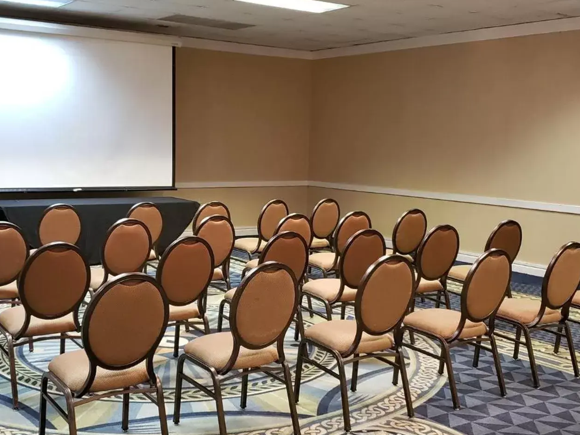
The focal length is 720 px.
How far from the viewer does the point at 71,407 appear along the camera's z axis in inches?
125

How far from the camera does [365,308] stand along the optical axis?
3809 millimetres

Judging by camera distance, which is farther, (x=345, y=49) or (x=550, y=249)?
(x=345, y=49)

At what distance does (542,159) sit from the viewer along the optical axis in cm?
859

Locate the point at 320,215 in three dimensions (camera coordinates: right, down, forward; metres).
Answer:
(0.32, -0.02, 7.56)

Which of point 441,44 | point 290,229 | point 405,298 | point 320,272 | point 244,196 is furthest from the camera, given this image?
point 244,196

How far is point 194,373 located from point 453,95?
6.16m

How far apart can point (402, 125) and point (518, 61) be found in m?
2.00

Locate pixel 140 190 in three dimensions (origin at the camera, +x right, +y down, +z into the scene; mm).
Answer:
(-2160, -387, 10260)

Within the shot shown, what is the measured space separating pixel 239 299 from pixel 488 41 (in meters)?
6.79

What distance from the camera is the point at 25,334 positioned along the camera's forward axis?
405 centimetres

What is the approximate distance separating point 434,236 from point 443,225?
0.18 metres

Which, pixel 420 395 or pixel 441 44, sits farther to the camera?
pixel 441 44

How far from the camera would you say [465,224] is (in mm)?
9498

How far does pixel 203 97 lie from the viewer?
10849mm

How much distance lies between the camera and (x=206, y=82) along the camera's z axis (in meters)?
10.9

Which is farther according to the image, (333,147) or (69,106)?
(333,147)

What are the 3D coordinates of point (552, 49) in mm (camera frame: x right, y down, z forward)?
(3046, -1947, 8428)

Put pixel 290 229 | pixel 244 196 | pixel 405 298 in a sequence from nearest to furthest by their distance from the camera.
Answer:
pixel 405 298, pixel 290 229, pixel 244 196

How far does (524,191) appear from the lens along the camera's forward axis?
8803 millimetres

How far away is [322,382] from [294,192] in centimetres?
758

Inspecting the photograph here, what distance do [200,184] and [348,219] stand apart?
4.83 m

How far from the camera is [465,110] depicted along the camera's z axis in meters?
9.45
